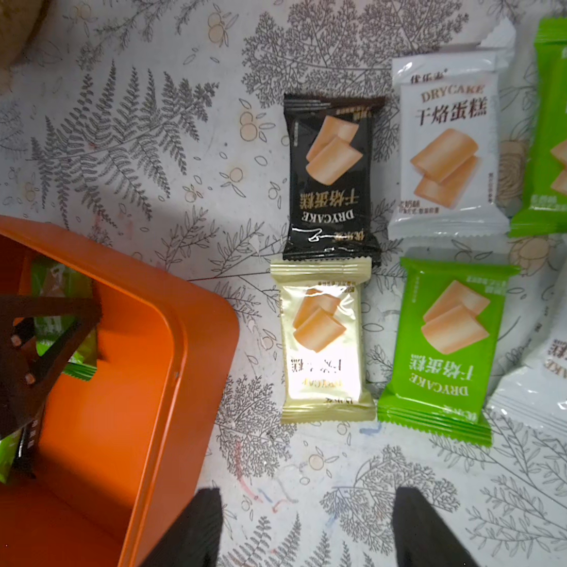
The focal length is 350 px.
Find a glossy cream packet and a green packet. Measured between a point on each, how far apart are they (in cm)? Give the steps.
Glossy cream packet: at (317, 286), depth ~ 17.9 cm
Green packet: at (433, 396), depth ~ 16.9 cm
Offset across the image ~ 7.5 cm
Depth offset = 17.9 - 16.9 = 1.0 cm
Distance = sqrt(offset across the image**2 + depth offset**2) = sqrt(7.5**2 + 1.0**2) = 7.6 cm
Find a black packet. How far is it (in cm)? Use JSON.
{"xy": [330, 209], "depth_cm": 17.8}
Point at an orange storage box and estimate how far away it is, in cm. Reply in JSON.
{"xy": [66, 531], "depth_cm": 24.9}
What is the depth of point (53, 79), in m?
0.25
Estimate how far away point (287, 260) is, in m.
0.19
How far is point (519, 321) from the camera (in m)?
0.17
